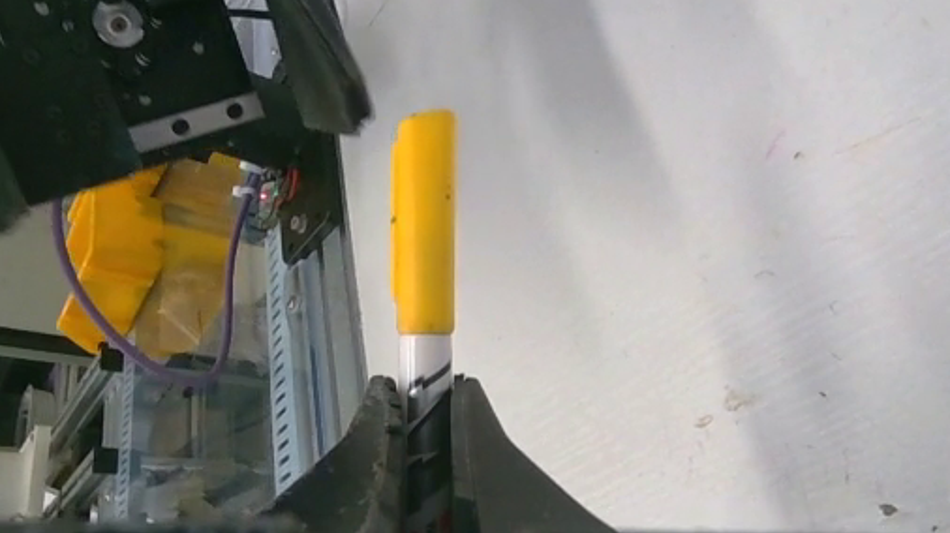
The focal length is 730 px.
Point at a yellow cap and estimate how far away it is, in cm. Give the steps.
Location: (425, 149)
Edges: (421, 333), (424, 113)
Apparent size = √((424 − 421)² + (333 − 113)²) = 220 px
Actual size ≈ 4.2 cm
Distance from the camera = focal length × actual size ÷ apparent size = 730 × 4.2 ÷ 220 = 13.9 cm
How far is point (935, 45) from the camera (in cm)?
20.6
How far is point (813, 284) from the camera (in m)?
0.221
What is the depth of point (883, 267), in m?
0.206
